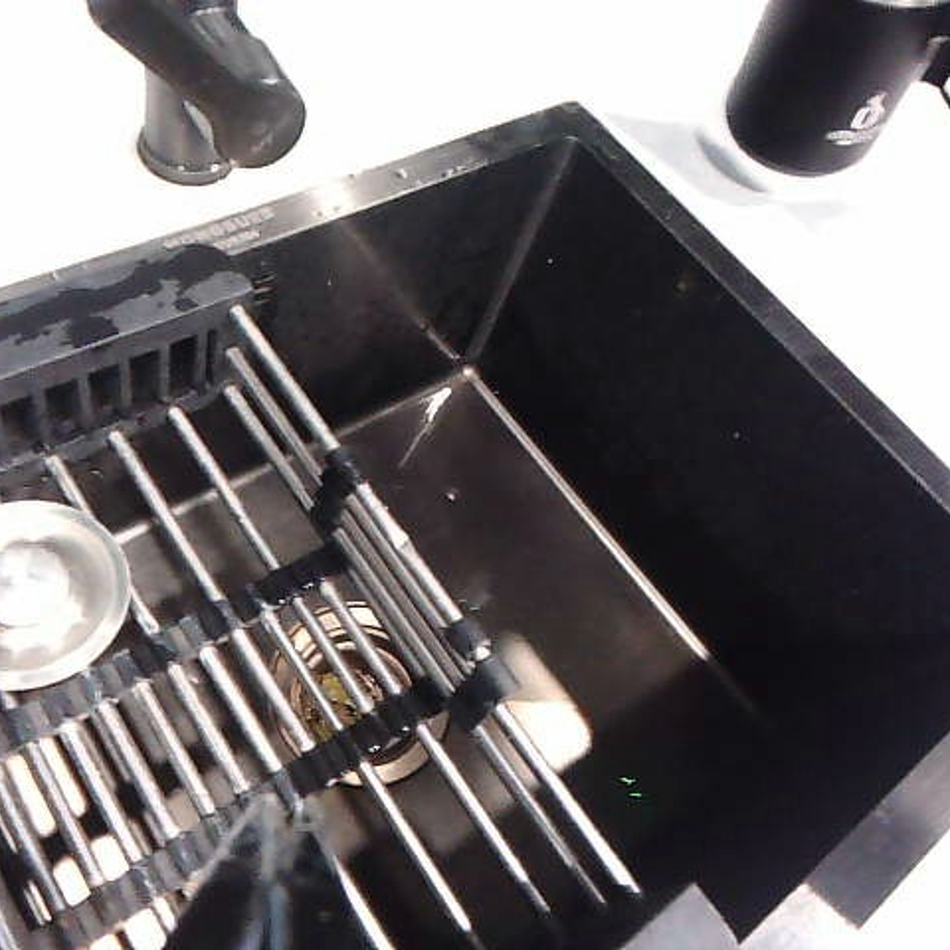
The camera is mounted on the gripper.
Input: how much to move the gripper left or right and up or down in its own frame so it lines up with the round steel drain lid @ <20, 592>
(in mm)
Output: You'd move 141 millimeters to the left and 146 millimeters down.
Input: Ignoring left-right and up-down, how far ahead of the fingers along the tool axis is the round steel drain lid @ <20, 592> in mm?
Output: About 241 millimeters.
